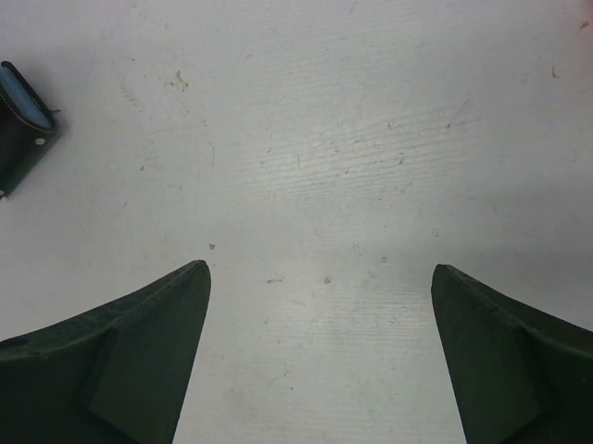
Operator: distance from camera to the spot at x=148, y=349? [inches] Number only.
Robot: 4.0
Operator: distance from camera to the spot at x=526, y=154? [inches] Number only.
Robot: 9.1
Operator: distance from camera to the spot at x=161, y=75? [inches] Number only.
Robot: 12.5
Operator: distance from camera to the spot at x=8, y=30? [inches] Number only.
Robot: 14.4
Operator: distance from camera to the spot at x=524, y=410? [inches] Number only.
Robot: 3.1
